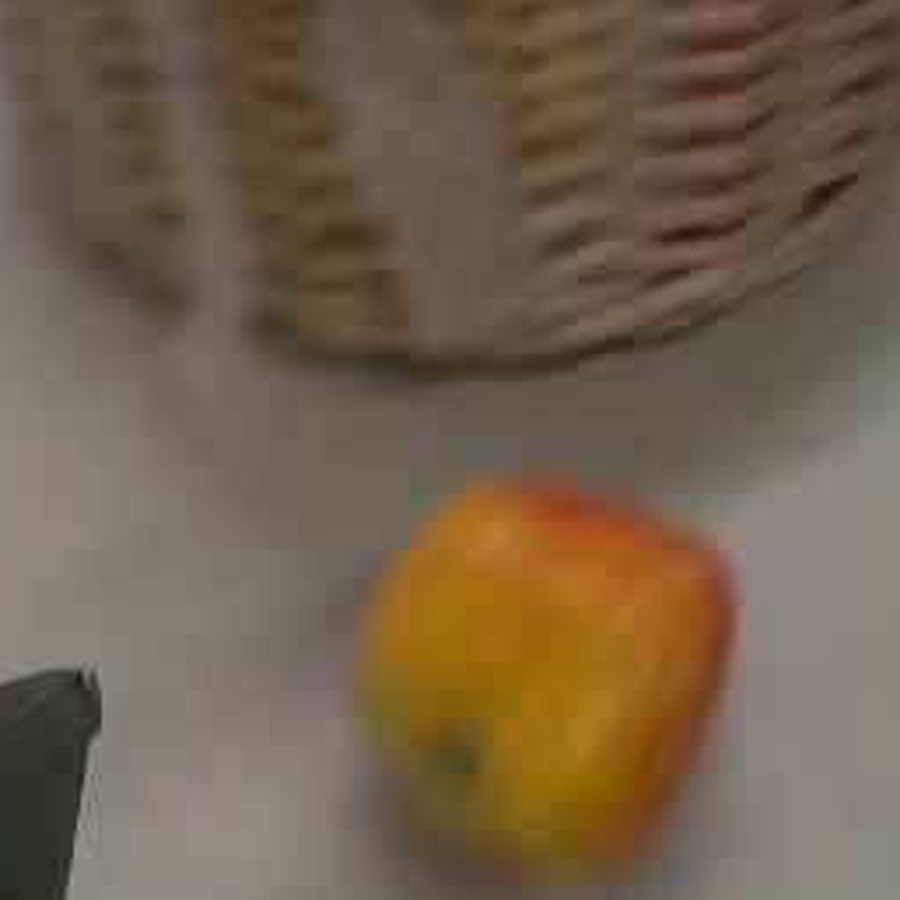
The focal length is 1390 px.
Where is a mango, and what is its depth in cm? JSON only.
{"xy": [544, 670], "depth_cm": 17.5}
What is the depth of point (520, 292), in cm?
21.8
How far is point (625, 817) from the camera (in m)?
0.175
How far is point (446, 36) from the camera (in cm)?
18.8
